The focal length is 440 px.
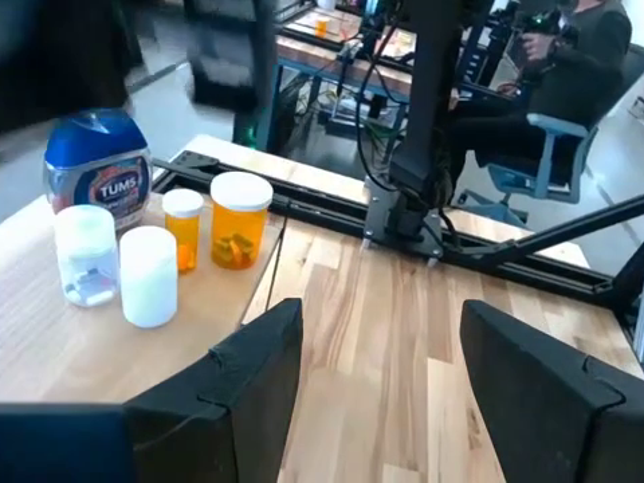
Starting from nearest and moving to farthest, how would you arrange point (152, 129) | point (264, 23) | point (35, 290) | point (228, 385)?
point (228, 385), point (264, 23), point (35, 290), point (152, 129)

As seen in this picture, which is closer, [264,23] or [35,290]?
[264,23]

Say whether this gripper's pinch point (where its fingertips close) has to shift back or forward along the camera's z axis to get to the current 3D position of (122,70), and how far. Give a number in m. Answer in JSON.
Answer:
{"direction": "forward", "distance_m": 0.043}

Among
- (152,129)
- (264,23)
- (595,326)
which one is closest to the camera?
(264,23)

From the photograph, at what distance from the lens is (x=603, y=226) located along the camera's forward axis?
589mm

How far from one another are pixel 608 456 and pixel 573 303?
0.711 metres

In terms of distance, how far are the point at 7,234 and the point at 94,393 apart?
0.539ft

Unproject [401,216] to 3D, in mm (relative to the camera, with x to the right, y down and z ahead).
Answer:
(123, -38, 661)

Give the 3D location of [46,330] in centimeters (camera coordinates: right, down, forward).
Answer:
(-16.8, 5.5, 27.4)

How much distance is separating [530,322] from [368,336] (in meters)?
0.257

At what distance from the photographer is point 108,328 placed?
28.4 cm

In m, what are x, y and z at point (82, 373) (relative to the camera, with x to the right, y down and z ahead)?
(-0.137, 0.076, 0.257)

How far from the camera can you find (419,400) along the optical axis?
1.521 ft

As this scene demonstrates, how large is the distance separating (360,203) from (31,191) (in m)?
1.854

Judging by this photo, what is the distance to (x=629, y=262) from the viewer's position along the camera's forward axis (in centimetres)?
62.9

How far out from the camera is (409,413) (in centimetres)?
44.7

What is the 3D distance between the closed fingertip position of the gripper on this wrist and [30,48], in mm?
131

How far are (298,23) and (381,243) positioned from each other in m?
1.529

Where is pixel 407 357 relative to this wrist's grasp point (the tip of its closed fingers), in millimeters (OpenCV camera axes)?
(84, 118, 401)

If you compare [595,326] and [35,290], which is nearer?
[35,290]

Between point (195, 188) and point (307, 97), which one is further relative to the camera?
point (307, 97)

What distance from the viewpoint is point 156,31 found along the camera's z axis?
6.31 inches

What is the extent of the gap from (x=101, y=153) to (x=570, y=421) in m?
0.329

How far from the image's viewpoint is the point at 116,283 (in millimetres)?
303

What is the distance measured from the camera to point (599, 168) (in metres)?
3.523

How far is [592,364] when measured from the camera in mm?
69

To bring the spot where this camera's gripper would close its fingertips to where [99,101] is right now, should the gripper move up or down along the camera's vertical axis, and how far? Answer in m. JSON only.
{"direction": "up", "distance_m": 0.066}
